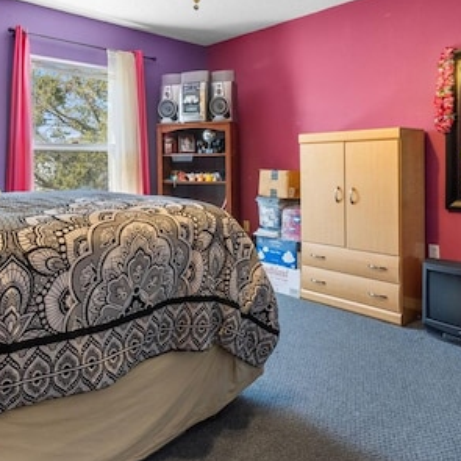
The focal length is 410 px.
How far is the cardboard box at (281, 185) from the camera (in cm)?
362.1
